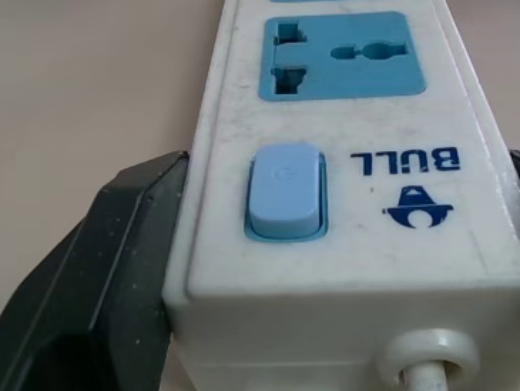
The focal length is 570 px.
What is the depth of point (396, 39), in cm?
12.5
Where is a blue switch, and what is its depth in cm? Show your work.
Position in the image: (285, 206)
Endpoints: (250, 191), (322, 191)
Size in pixels = 322 - 250 = 72 px
Real size ~ 1.1 cm
Distance = focal length * real size / size in pixels = 570 * 1.1 / 72 = 8.7 cm
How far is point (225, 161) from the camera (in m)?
0.098
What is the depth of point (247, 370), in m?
0.089
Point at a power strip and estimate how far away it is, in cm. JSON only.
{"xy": [358, 243], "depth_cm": 8.3}
